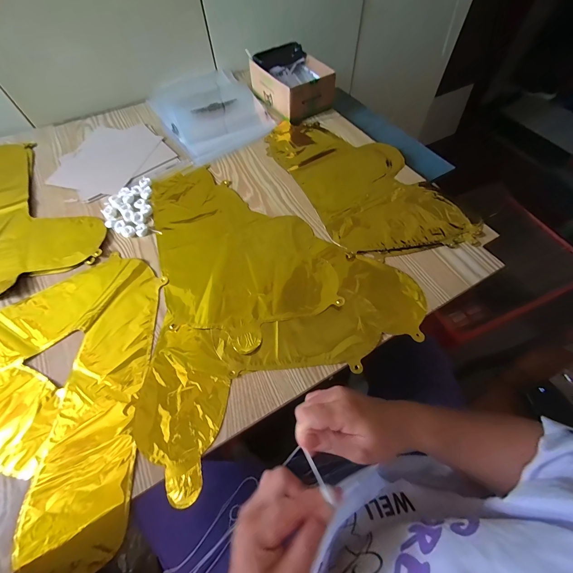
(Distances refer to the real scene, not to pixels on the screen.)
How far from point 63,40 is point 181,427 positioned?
906 mm

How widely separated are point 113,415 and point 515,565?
1.279 feet

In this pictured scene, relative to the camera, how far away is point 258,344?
1.170ft

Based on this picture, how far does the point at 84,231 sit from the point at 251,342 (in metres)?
0.363

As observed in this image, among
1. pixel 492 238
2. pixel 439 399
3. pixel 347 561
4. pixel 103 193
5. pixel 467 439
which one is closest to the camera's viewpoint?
pixel 347 561

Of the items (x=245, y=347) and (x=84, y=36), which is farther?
(x=84, y=36)

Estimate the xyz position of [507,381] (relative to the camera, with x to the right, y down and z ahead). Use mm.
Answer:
(534, 229, 655)

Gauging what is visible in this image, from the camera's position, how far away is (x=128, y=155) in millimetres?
586

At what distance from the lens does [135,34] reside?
714 millimetres

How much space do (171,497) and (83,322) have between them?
261 mm

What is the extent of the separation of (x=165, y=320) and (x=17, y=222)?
366 millimetres

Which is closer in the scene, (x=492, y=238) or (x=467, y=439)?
(x=467, y=439)

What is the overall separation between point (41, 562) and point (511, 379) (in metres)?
0.878

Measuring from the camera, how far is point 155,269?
428mm

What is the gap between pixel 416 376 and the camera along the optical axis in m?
0.646

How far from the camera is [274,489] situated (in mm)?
237

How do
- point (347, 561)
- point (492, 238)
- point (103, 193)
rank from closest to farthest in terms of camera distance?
point (347, 561) → point (492, 238) → point (103, 193)

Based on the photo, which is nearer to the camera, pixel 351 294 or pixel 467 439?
pixel 467 439

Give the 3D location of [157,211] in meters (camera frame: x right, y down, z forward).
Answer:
(-0.235, -0.136, 0.492)

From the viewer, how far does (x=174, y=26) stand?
735 mm

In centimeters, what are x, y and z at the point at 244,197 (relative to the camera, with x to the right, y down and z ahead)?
(-8.0, -16.7, 50.8)

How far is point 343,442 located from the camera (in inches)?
9.97

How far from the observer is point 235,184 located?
20.72 inches
